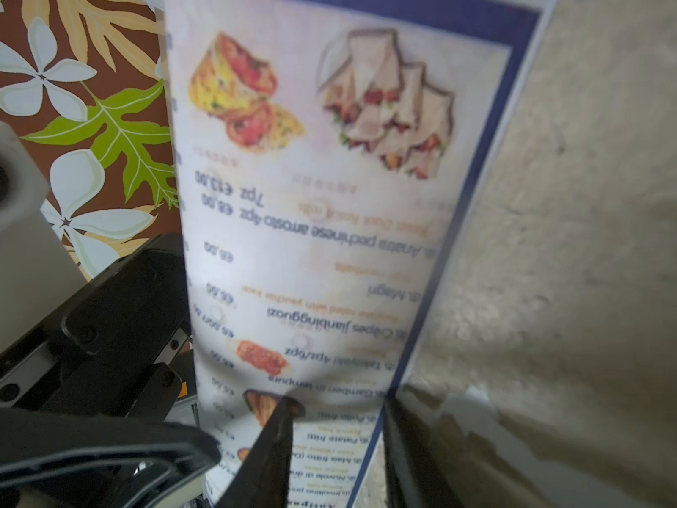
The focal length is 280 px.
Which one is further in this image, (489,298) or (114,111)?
(114,111)

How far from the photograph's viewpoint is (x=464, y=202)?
2.62 inches

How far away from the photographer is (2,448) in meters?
0.08

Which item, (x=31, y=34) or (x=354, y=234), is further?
(x=31, y=34)

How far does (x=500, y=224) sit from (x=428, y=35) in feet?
0.12

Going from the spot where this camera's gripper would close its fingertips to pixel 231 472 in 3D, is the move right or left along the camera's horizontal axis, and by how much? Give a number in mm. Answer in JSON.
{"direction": "left", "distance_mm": 41}

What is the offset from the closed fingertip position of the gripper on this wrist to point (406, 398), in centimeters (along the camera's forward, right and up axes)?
(0.0, 2.3, 0.5)

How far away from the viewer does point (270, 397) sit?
9.9cm

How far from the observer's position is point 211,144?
6.3 centimetres

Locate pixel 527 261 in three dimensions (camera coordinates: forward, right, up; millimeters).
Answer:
(59, 39, -1)

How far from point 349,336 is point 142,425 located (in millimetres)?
69

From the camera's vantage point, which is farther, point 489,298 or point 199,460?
point 199,460

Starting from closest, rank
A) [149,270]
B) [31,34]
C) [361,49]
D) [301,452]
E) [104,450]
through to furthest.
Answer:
[361,49] → [104,450] → [301,452] → [149,270] → [31,34]

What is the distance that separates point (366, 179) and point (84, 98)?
69.8 cm

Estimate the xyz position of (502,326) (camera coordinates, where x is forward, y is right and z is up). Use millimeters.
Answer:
(65, 37, -15)

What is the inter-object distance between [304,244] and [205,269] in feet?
0.11

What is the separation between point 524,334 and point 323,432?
3.08 inches

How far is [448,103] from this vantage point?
56 millimetres

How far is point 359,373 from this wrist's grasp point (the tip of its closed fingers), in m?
0.02

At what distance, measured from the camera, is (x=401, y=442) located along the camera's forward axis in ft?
0.24

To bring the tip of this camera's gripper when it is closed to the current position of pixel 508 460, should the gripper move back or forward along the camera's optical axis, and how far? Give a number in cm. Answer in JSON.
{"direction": "back", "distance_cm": 2.7}

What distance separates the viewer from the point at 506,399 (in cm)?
6.7

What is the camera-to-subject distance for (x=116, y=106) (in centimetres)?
54.2

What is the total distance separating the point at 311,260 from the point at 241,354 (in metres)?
0.04

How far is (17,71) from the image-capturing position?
0.46 meters

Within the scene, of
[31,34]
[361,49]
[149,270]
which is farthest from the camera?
[31,34]

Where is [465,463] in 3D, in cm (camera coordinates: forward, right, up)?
(7.8, 3.5, -5.3)
